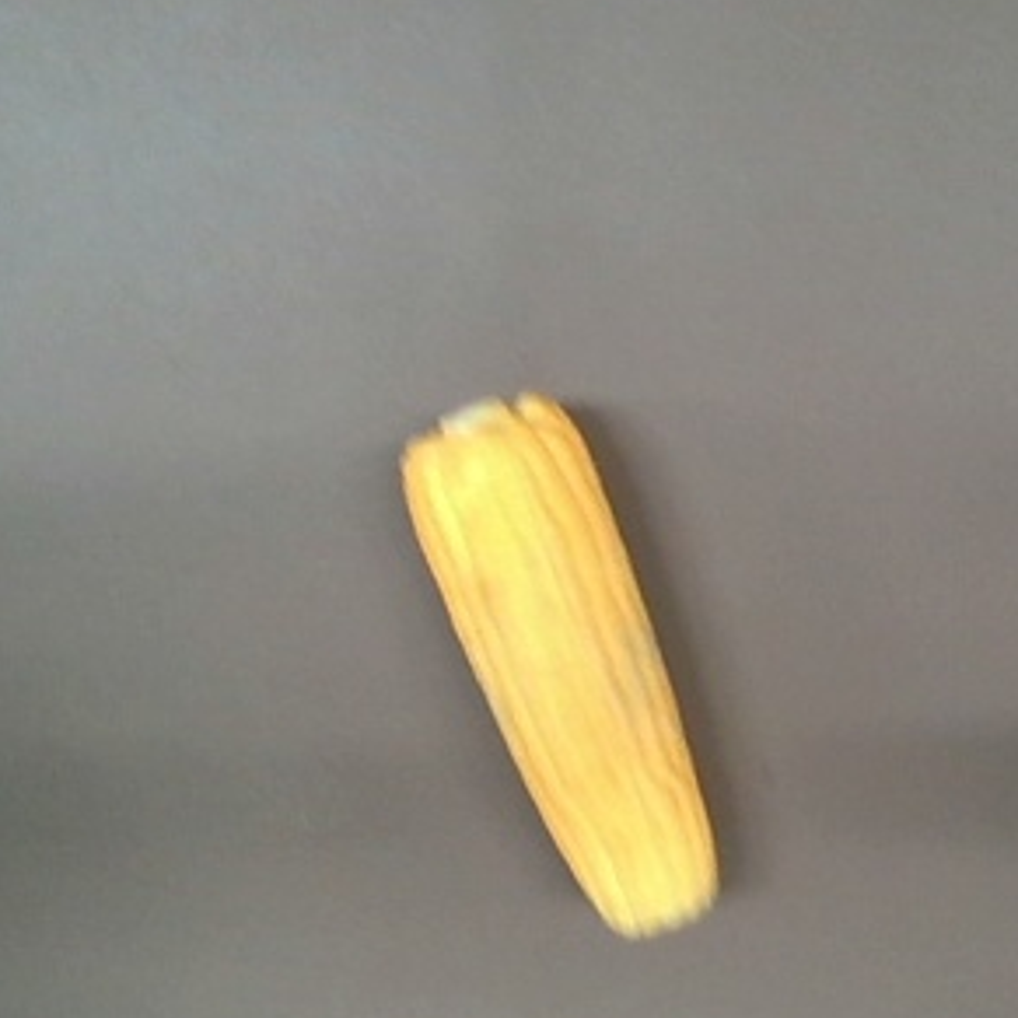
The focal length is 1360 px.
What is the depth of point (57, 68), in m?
0.38
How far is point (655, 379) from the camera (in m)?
0.38
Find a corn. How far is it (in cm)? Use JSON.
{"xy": [522, 547], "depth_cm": 35.2}
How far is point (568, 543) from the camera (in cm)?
35.5
